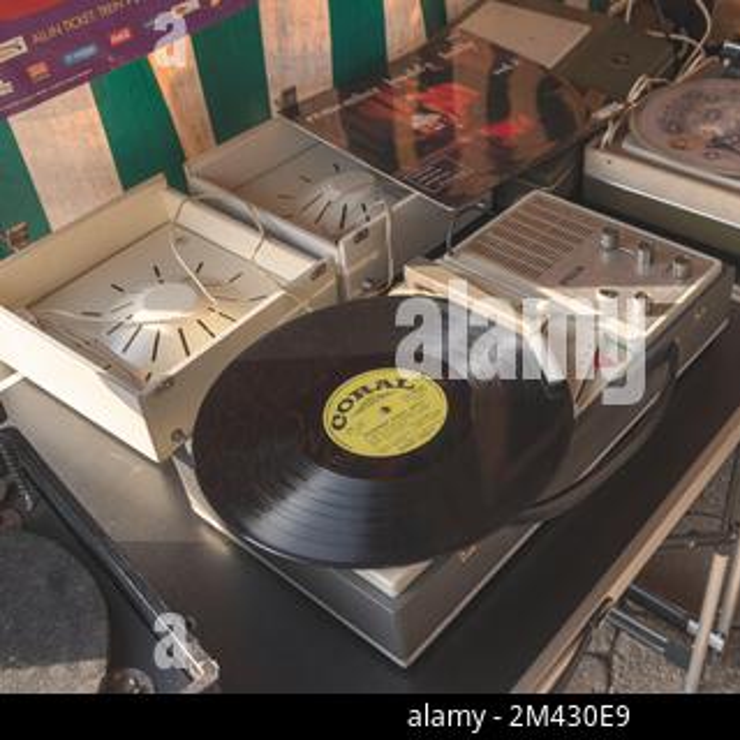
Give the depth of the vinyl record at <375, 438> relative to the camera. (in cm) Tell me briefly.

Roughly 126cm.

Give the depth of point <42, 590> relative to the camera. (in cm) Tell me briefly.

Roughly 125cm.

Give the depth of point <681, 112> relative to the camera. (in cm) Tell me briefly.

Roughly 169cm.

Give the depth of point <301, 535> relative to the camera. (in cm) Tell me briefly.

Roughly 121cm.

